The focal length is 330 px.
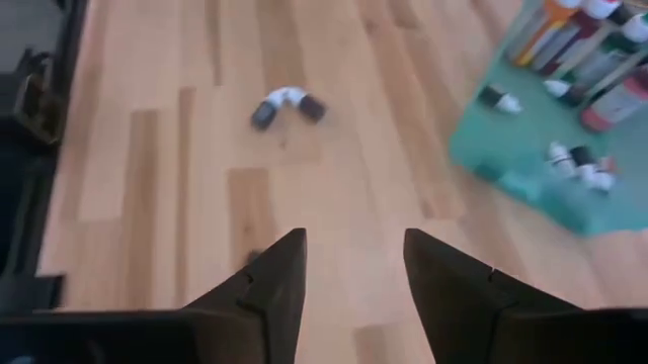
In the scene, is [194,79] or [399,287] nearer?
[399,287]

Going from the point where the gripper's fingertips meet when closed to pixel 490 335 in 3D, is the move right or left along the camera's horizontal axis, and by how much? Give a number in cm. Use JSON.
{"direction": "right", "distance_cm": 2.0}

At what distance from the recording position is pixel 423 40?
0.424 metres

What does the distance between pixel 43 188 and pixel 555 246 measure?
0.468 metres

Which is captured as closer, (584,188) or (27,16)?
(584,188)

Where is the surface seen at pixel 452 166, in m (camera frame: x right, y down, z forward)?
(0.133, -0.019, 0.344)

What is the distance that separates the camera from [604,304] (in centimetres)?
30.1

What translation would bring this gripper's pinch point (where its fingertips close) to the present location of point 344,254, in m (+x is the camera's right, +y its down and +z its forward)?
(0.006, 0.042, 0.177)

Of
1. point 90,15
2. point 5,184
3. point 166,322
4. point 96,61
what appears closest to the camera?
point 166,322

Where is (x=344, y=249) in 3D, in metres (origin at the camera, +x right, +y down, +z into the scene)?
(0.017, 0.057, 0.288)

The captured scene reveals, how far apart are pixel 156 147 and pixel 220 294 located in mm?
282

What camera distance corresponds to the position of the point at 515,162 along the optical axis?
29.9cm

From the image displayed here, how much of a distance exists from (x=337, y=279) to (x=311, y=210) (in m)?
0.065

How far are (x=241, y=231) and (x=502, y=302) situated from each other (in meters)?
0.246

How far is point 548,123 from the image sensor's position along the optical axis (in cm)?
39.1

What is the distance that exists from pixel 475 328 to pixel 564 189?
0.292 m

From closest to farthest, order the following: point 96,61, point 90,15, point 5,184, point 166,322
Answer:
1. point 166,322
2. point 5,184
3. point 96,61
4. point 90,15

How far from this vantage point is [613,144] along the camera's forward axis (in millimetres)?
392

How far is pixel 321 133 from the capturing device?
0.337 metres

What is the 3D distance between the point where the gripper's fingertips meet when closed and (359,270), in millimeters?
182

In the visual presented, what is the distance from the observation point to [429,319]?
0.087m

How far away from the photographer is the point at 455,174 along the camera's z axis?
340 mm

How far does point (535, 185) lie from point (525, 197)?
0.080 ft

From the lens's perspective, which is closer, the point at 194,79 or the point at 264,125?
the point at 264,125

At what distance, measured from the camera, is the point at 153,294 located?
0.251 metres

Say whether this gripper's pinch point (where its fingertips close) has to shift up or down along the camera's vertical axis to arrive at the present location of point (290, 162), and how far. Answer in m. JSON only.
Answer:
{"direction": "up", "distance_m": 0.040}

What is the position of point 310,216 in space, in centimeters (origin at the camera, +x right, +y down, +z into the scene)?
(-1.3, 2.9, 29.7)
